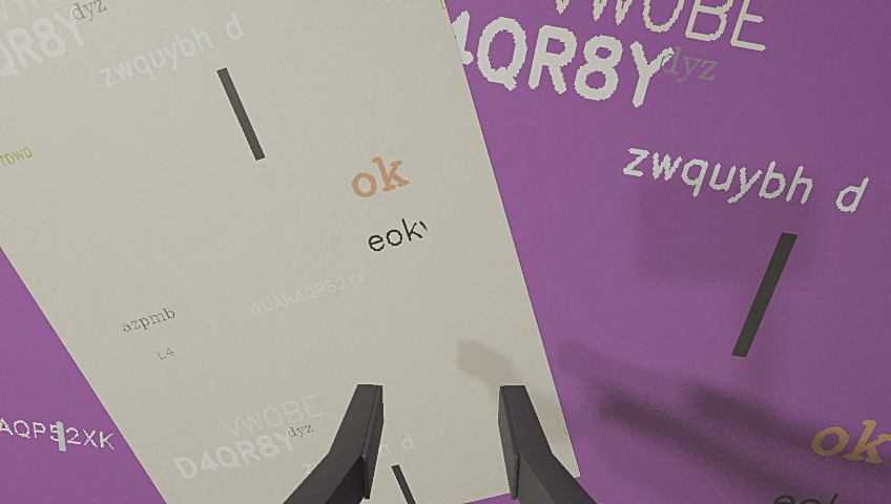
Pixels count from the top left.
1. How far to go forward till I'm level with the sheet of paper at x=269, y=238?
2.6 inches
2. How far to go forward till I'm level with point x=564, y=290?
2.5 inches
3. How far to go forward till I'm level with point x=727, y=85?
2.4 inches
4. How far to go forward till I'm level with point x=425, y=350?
2.6 inches
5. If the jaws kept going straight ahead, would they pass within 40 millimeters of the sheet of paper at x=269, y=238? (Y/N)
N
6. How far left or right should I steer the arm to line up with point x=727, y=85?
4.2 inches to the right
